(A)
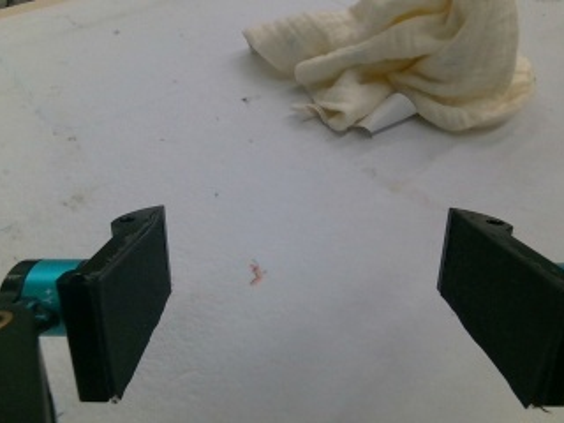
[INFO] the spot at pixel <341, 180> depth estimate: 218 millimetres
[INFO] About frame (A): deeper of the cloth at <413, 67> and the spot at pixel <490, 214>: the cloth at <413, 67>
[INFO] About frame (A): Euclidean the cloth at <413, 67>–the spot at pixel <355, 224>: 121 millimetres
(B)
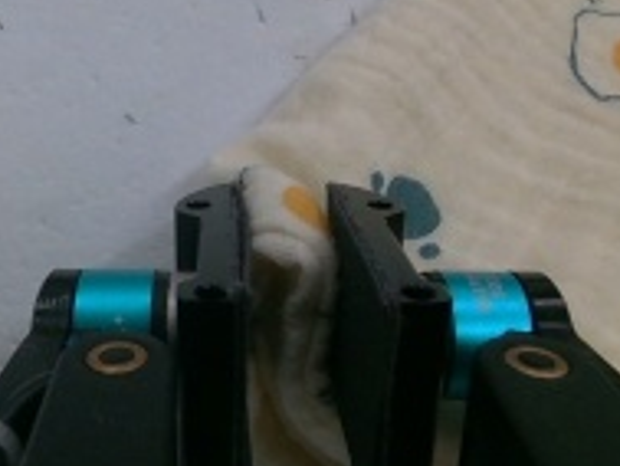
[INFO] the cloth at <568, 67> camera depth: 139 millimetres
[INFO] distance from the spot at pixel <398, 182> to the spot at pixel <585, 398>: 50 millimetres
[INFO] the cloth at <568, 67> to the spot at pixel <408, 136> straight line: 42 millimetres
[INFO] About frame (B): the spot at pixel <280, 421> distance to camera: 91 millimetres
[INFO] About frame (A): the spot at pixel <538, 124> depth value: 255 millimetres
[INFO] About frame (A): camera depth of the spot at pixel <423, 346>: 158 millimetres
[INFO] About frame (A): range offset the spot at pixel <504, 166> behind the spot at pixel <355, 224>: 31 millimetres
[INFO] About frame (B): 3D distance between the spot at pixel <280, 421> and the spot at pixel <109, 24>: 86 millimetres
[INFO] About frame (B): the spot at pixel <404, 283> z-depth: 78 millimetres
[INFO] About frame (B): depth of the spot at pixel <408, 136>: 117 millimetres
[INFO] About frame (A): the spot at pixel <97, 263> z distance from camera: 70 millimetres
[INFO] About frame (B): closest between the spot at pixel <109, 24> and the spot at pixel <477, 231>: the spot at pixel <477, 231>
